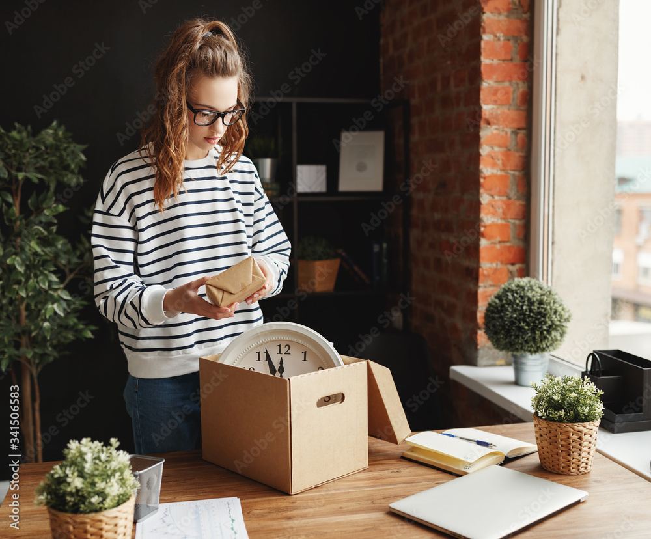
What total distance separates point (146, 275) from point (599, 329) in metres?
1.63

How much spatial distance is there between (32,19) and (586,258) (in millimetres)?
2761

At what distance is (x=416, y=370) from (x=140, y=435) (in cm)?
129

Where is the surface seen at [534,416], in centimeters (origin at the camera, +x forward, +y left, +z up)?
(132, -45, -32)

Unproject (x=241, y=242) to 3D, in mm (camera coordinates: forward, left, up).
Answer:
(1620, 222, 72)

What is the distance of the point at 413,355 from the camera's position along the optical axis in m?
2.54

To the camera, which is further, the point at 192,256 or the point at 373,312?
the point at 373,312

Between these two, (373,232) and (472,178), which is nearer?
(472,178)

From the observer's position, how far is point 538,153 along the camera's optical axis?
2.34 metres

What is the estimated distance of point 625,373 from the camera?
1722 millimetres

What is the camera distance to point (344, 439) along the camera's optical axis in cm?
126

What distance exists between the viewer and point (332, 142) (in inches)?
128

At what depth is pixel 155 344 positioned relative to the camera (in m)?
1.54

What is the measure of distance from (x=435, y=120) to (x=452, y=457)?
1800 millimetres

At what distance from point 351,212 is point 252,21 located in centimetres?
112

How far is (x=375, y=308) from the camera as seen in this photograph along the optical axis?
11.1 feet

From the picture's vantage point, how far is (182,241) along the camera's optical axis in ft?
5.06

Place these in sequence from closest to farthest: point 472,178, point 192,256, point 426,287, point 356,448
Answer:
point 356,448 < point 192,256 < point 472,178 < point 426,287

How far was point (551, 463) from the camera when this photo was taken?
128 centimetres

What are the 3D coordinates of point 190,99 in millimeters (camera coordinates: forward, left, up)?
(1510, 334, 421)

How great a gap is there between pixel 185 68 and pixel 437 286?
1.65 meters

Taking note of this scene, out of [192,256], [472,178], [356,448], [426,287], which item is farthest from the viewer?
[426,287]

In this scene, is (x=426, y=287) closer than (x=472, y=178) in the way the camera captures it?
No
